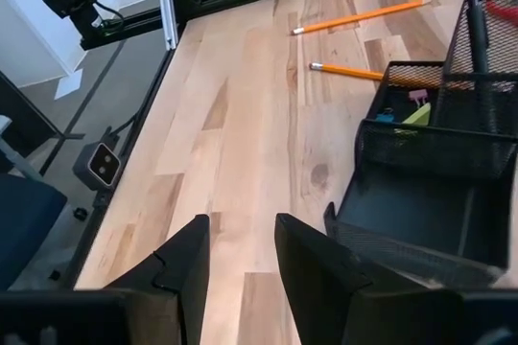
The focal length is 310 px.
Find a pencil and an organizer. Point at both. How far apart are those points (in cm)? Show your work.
Pencil: pixel (329, 24), depth ~ 46.7 cm
Organizer: pixel (420, 218), depth ~ 25.0 cm
Difference across the image ~ 26.2 cm
Depth difference = 46.7 - 25.0 = 21.7 cm
Straight-line distance = sqrt(difference across the image**2 + depth difference**2) = sqrt(26.2**2 + 21.7**2) = 34.0 cm
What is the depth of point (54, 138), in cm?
224.9
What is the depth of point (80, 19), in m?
0.704
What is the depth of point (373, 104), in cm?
29.6
